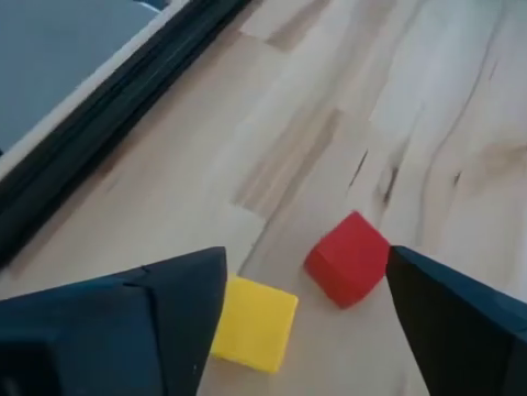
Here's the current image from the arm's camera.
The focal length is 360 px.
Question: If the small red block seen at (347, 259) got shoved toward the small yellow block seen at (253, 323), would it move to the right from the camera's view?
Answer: No

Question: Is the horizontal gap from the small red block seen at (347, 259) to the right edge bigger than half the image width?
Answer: No

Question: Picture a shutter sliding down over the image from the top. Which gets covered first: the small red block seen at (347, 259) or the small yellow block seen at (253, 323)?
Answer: The small red block

